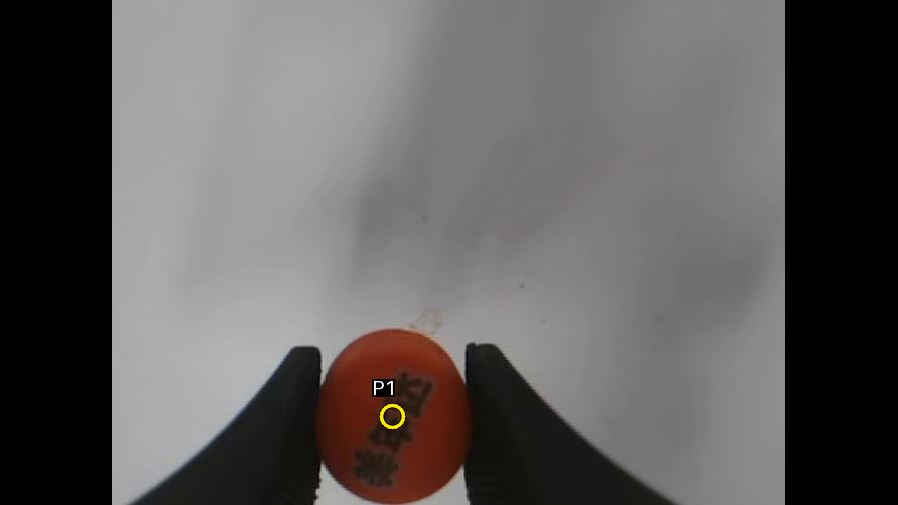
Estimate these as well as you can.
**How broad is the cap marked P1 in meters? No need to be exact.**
0.03 m.

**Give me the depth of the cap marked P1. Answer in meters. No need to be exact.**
0.10 m.

